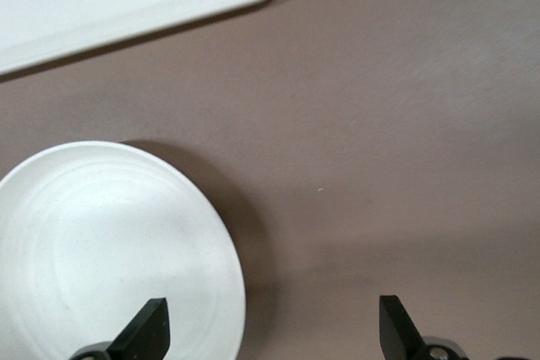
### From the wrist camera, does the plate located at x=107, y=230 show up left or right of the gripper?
I'm going with left.

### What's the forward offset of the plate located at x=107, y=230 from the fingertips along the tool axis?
It's 9.1 cm.

